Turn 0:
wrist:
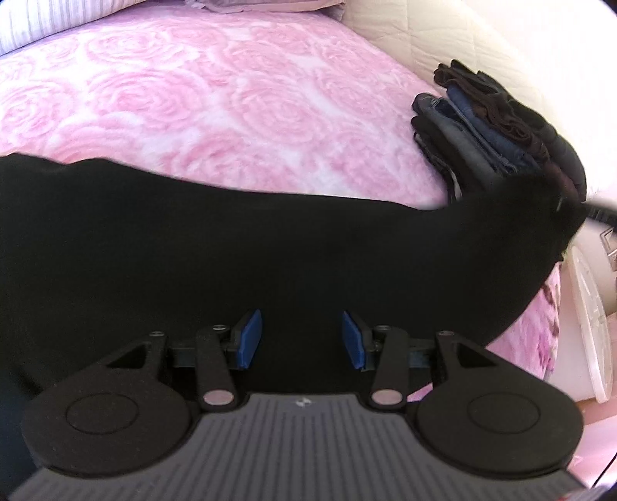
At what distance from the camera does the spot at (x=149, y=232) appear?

140 mm

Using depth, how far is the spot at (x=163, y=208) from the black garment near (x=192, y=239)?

27 mm

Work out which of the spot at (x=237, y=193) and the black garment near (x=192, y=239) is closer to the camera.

the black garment near (x=192, y=239)

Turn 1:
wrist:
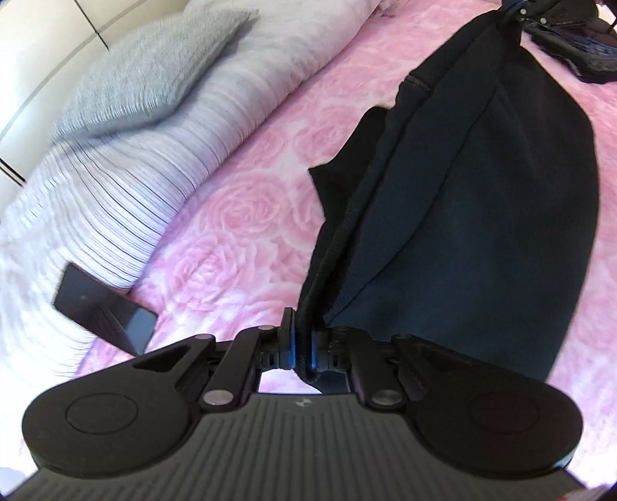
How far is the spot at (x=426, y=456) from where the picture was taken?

42 mm

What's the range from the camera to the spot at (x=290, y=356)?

112 mm

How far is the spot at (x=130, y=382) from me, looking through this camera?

60 mm

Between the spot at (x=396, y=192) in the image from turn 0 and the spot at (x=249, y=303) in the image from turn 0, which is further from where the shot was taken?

the spot at (x=396, y=192) in the image from turn 0

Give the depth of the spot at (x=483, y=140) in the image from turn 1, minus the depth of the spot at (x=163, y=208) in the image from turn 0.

34 mm

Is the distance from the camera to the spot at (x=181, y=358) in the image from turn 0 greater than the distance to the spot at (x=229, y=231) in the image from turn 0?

no

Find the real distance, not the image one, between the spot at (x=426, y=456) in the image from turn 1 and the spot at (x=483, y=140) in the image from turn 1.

220 mm

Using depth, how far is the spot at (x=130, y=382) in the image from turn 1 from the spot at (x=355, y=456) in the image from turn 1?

58 mm

